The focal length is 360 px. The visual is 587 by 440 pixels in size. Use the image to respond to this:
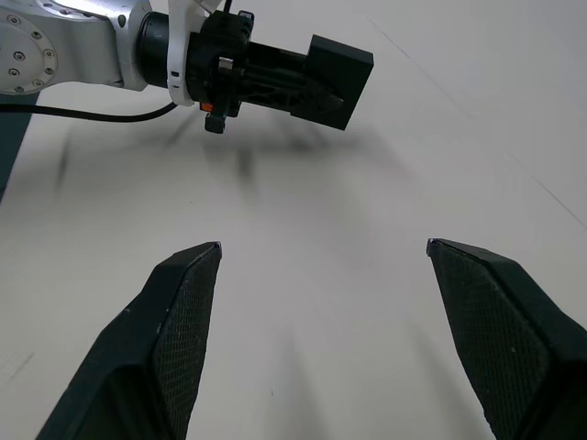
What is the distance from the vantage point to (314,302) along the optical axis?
197 millimetres

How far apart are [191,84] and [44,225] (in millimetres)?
134

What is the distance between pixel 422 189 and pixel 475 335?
190 mm

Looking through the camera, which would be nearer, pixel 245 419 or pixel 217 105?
pixel 245 419

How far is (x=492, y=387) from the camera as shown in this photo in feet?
0.235

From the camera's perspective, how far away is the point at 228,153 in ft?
0.913

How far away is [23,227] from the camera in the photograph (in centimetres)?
23.6

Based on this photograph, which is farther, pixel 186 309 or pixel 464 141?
pixel 464 141

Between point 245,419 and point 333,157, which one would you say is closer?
point 245,419

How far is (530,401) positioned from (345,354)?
123mm

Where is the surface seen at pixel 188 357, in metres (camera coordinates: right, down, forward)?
(-0.020, 0.028, 0.073)

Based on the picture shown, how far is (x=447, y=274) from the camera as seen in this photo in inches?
3.69

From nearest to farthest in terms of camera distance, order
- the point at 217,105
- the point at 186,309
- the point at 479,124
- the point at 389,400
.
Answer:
the point at 186,309 → the point at 389,400 → the point at 217,105 → the point at 479,124

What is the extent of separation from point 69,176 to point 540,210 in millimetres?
333

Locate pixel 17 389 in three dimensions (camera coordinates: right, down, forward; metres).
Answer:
(-0.131, 0.082, 0.173)

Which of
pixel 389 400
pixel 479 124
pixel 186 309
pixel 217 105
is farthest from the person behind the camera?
pixel 479 124

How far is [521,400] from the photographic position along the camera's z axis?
6.4 centimetres

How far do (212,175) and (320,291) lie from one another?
0.121 m

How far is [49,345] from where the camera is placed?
185 millimetres

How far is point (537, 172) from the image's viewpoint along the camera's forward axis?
0.265m

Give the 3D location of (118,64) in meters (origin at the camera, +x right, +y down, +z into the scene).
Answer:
(-0.111, -0.102, 0.235)

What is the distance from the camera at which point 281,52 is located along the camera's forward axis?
230 millimetres

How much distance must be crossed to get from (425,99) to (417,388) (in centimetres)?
25.8
